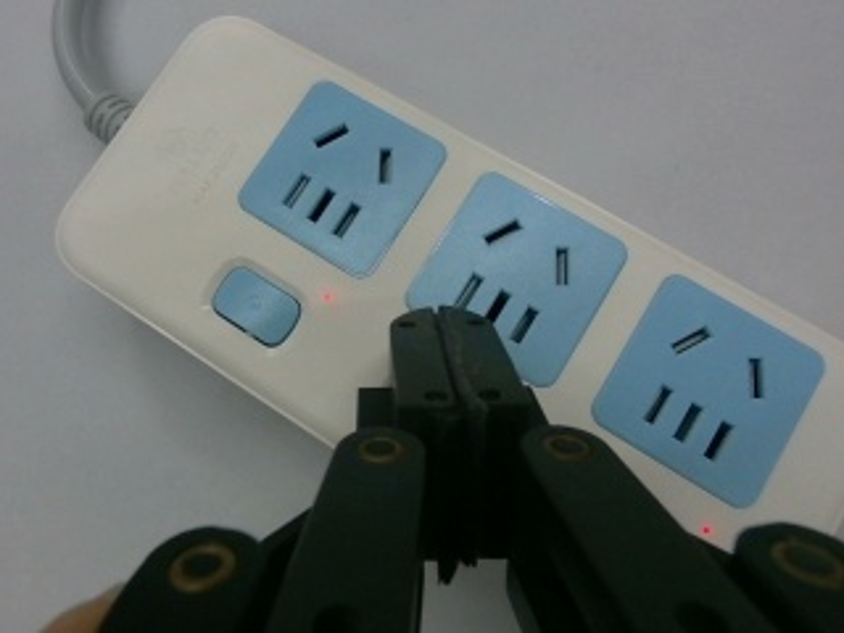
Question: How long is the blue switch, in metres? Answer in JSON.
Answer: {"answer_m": 0.018}

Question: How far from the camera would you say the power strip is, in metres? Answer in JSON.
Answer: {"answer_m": 0.124}

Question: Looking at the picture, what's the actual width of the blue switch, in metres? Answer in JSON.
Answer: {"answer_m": 0.011}

